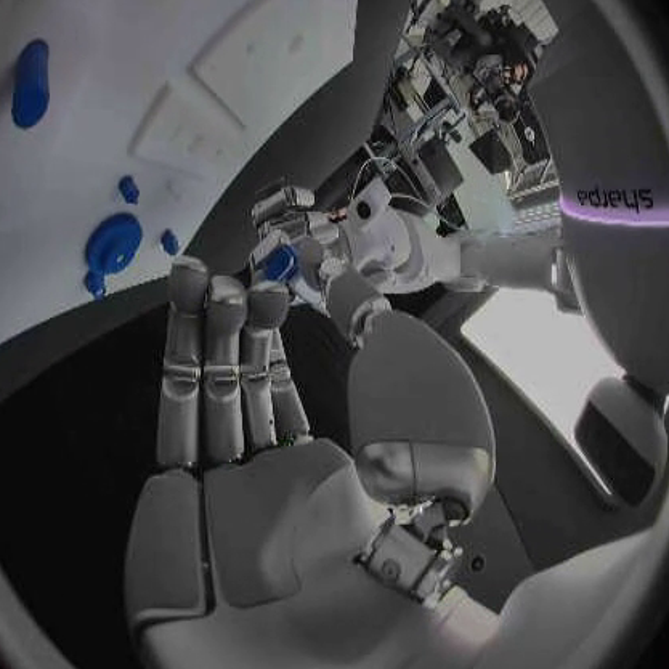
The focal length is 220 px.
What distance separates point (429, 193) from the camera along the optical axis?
108.4 cm

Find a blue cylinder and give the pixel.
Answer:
[31, 82]

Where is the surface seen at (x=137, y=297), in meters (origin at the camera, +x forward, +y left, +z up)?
(0.255, 0.316, 0.043)

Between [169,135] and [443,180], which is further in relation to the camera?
[443,180]

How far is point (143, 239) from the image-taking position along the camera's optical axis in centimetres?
17.5

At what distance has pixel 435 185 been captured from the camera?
3.496 ft

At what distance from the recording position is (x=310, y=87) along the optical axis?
195 millimetres

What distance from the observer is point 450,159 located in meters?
1.016

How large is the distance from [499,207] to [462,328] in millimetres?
1482

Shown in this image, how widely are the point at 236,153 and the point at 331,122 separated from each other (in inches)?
8.47

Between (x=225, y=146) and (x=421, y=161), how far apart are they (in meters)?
1.242

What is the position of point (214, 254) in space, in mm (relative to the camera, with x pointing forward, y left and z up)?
(413, 260, 139)

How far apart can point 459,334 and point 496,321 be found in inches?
19.90

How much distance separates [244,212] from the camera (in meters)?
0.376

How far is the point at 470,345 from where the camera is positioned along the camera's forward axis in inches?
90.15

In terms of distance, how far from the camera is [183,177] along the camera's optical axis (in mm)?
164

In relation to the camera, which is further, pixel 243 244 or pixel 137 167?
pixel 243 244

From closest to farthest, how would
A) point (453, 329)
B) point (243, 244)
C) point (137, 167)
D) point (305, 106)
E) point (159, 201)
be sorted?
point (137, 167)
point (159, 201)
point (305, 106)
point (243, 244)
point (453, 329)
